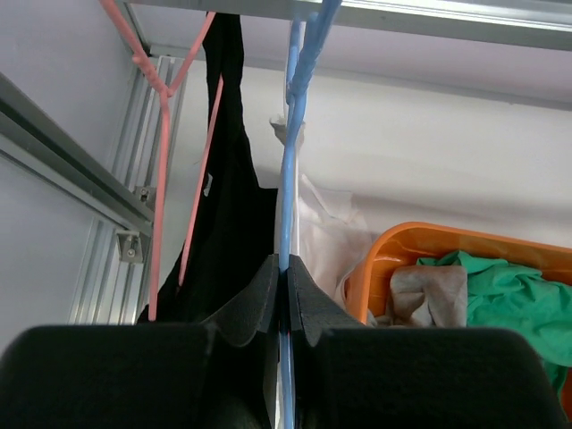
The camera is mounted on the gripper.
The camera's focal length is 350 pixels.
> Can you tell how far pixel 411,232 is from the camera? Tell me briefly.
Close to 46cm.
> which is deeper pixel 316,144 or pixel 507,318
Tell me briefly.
Pixel 316,144 is more distant.
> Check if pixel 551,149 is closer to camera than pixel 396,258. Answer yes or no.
No
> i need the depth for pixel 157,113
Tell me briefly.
Around 61cm.
